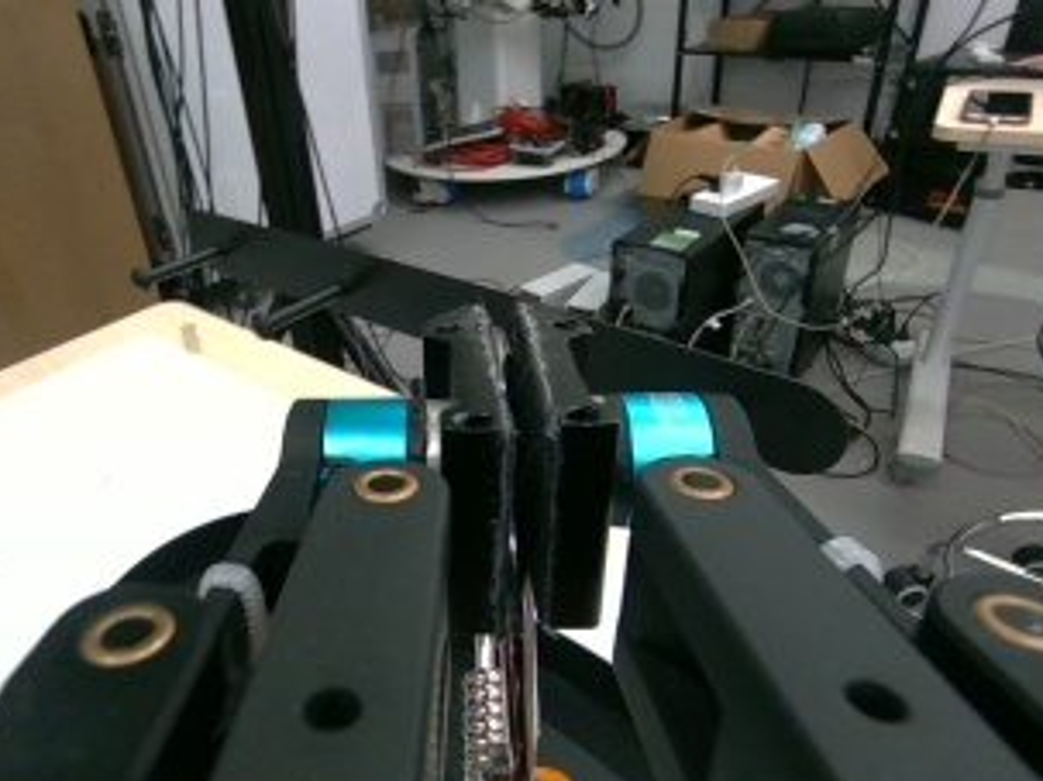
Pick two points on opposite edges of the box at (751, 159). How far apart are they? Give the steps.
Physical size ≈ 74.9 cm
Endpoints: (647, 150), (887, 171)
Apparent size = √((887 − 647)² + (171 − 150)²) = 241 px
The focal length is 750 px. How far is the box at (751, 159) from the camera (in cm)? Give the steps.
Depth = focal length × physical size ÷ apparent size = 750 × 74.9 ÷ 241 = 233.1 cm
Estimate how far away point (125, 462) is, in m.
0.49
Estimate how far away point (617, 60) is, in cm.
317.4
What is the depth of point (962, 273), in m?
1.43
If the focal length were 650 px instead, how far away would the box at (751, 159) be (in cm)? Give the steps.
Depth = focal length × physical size ÷ apparent size = 650 × 74.9 ÷ 241 = 202.0 cm
